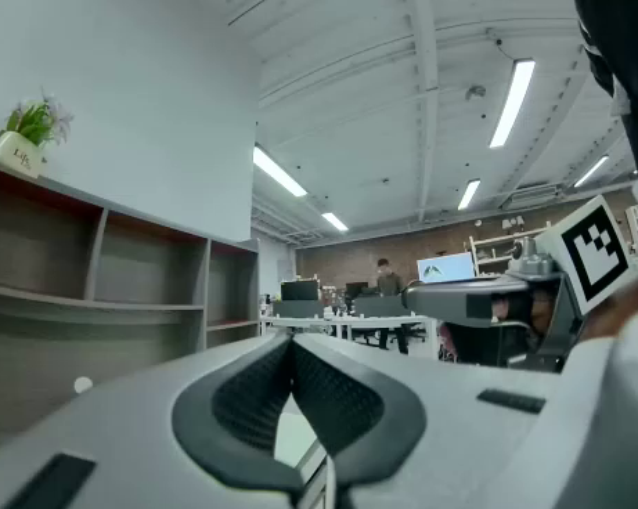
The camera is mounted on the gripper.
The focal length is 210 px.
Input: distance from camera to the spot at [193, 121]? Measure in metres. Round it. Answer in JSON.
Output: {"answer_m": 0.7}
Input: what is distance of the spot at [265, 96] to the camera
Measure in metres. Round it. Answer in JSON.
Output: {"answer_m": 1.7}
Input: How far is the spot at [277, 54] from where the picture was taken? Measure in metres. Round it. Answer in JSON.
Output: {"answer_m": 1.3}
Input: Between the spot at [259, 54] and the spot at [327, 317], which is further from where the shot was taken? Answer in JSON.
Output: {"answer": "spot at [327, 317]"}
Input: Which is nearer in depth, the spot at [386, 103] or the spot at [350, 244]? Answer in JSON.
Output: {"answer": "spot at [386, 103]"}
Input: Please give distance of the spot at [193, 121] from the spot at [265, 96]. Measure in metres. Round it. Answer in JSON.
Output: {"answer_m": 1.4}
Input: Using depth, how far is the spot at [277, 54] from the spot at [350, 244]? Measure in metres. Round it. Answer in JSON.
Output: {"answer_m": 4.7}
